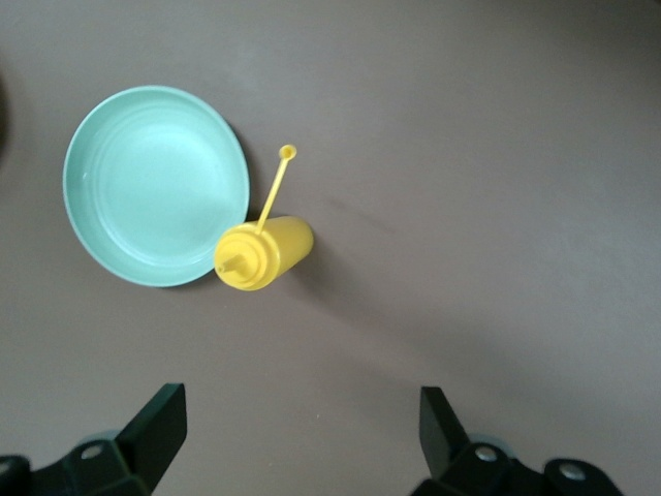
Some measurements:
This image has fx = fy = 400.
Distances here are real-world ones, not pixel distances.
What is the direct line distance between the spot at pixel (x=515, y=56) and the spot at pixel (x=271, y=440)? About 46.7 centimeters, straight-line.
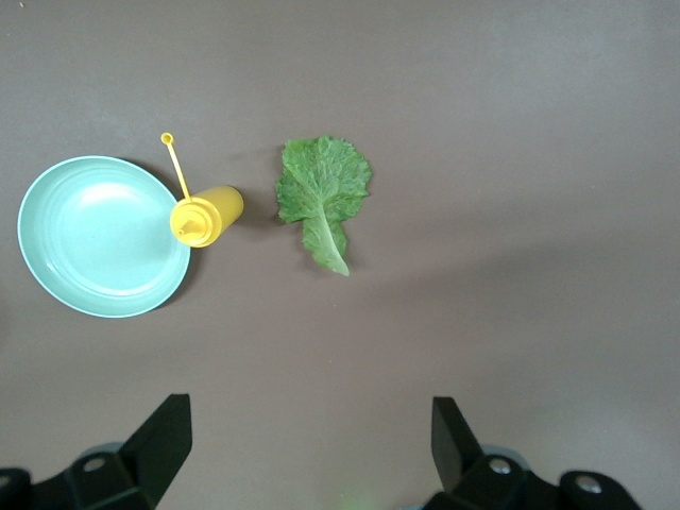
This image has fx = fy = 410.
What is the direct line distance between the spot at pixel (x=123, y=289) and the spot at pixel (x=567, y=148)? About 60.2 centimeters, straight-line.
